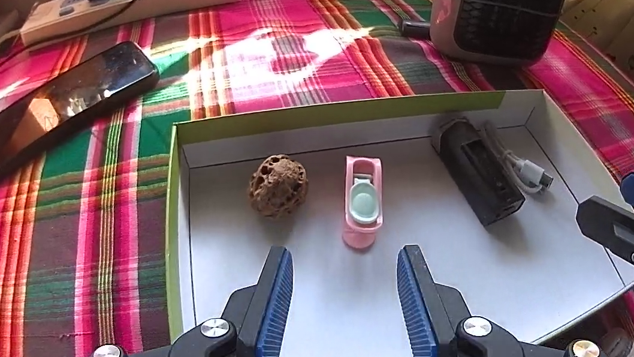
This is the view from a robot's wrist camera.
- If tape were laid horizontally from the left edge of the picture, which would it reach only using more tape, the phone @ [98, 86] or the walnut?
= the walnut
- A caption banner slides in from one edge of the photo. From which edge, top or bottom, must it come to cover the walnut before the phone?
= bottom
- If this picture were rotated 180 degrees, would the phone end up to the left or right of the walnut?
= right
